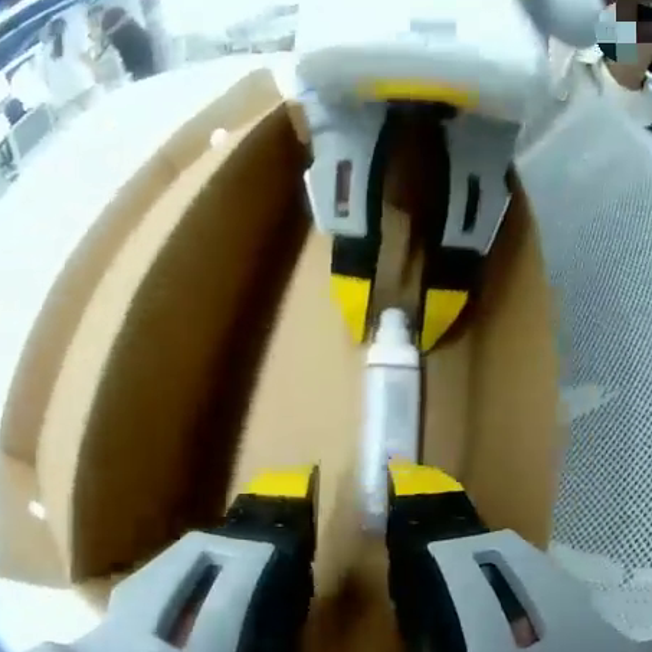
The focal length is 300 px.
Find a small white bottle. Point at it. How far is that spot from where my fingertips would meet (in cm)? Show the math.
Where the fingertips would meet: at (346, 447), depth ≈ 12.4 cm
Small white bottle: at (390, 436), depth ≈ 13.2 cm
Ahead = object depth - fingertip depth = 13.2 - 12.4 = 0.8 cm
Right of the fingertips ≈ 2.0 cm
Down from the fingertips ≈ -0.2 cm
Total distance = √(ahead² + right² + down²) = √(0.8² + 2.0² + (-0.2)²) = 2.2 cm
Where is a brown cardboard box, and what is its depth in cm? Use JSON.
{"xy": [199, 364], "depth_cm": 14.4}
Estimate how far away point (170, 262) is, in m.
0.11
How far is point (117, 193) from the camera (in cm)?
18.9
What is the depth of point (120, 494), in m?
0.08
